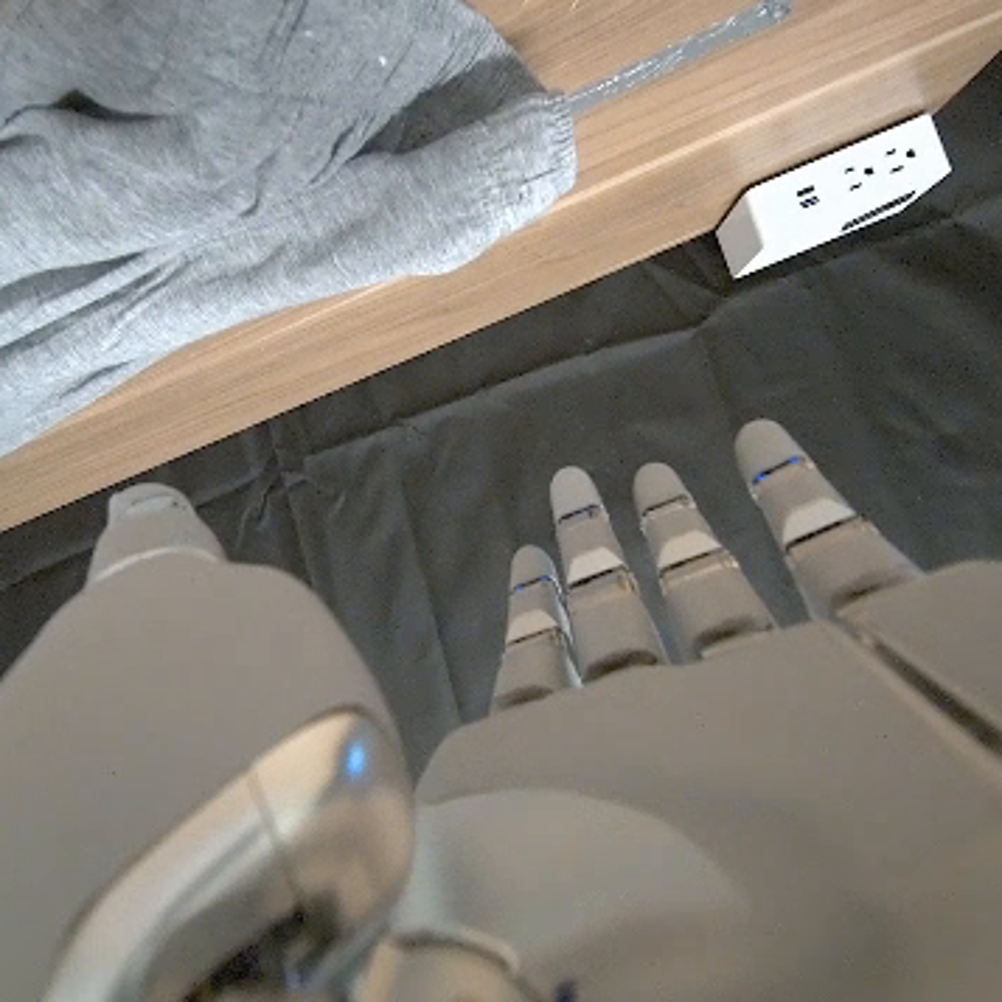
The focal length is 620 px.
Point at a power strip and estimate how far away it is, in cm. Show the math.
Location: (840, 192)
Edge pixels: (817, 162), (847, 231)
Span in the image = sqrt((847 - 817)**2 + (231 - 162)**2) = 75 px
Physical span ~ 5.7 cm
Depth = focal length * physical span / span in the image = 620 * 5.7 / 75 = 47.1 cm
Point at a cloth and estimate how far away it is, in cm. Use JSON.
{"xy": [161, 161], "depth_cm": 17.7}
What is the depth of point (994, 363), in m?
0.518
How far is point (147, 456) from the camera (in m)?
0.568
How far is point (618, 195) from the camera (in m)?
0.415
